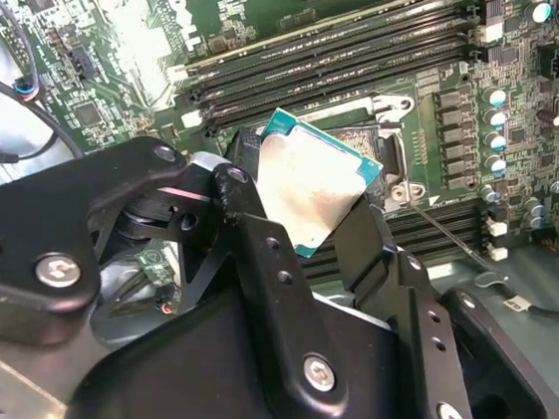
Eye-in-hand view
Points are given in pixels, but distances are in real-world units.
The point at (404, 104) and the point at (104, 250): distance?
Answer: approximately 6.9 inches
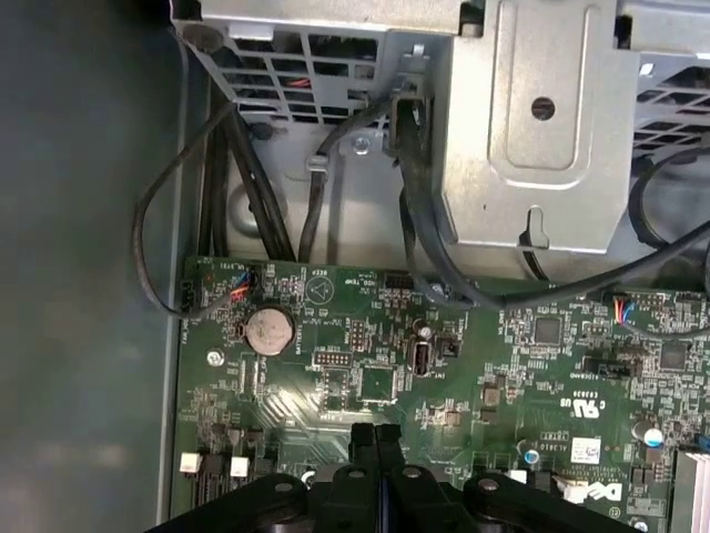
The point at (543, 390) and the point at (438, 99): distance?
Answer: approximately 5.5 inches
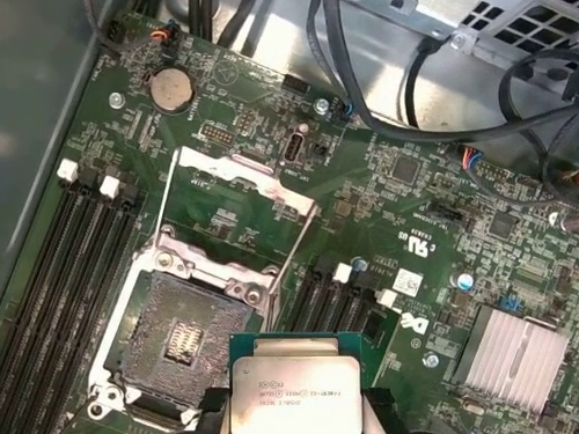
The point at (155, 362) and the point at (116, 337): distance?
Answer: approximately 0.9 inches
